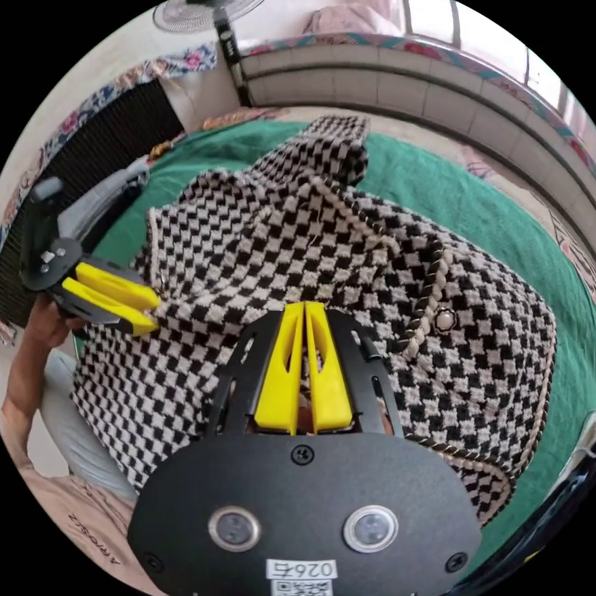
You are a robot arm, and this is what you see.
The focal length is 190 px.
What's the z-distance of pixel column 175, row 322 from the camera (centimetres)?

23.3 centimetres

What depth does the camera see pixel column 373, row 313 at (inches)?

7.9 inches

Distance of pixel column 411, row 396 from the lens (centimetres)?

15.4 centimetres

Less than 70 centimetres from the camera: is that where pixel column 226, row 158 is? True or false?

True

